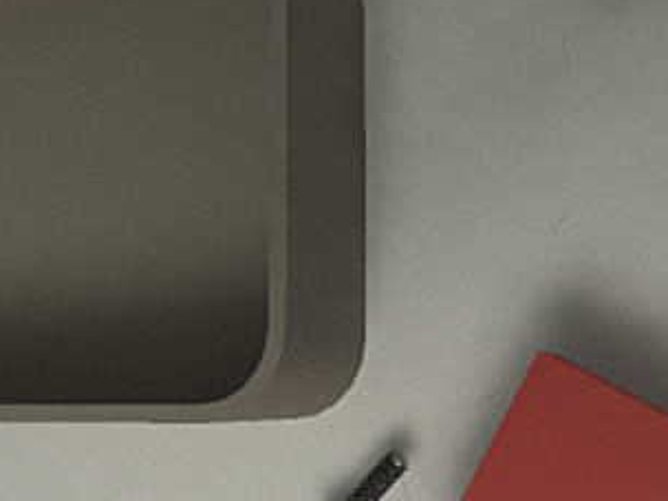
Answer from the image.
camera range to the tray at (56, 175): 9.3 inches
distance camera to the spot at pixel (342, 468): 7.4 inches
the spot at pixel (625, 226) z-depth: 6.6 inches
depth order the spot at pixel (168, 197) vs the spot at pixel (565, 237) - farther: the spot at pixel (168, 197)
